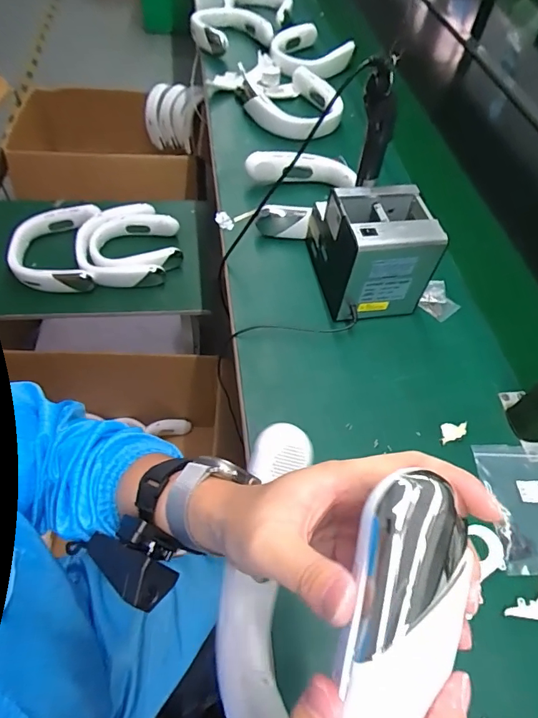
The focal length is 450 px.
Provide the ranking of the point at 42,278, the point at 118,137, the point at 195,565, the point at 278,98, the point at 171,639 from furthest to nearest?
the point at 118,137, the point at 278,98, the point at 42,278, the point at 195,565, the point at 171,639

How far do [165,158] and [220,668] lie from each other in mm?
1421

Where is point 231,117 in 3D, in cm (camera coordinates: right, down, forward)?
(-8.3, -53.7, 99.5)

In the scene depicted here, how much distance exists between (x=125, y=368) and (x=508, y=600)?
886 millimetres

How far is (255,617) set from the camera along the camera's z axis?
34.8cm

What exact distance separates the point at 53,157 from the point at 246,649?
1.50 meters

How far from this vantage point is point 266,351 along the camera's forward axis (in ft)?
2.12

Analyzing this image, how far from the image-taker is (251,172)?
827mm

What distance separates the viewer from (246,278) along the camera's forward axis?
73.6 cm

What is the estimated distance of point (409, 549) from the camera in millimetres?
199

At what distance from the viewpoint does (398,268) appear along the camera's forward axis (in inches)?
23.63

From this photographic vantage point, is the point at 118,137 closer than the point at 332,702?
No

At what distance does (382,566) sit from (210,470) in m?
0.14

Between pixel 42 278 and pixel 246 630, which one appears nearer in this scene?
pixel 246 630

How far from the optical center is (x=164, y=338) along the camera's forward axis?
133.3cm

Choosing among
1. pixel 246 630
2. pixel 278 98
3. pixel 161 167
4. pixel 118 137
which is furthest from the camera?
pixel 118 137

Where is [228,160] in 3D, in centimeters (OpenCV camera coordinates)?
(-8.2, -39.8, 89.7)

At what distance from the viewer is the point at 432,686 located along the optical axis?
0.20 m

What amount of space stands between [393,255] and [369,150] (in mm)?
188

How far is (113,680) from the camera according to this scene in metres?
0.49

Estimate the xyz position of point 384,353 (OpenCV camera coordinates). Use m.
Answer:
(0.169, -0.009, 0.651)

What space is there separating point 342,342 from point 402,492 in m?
0.46
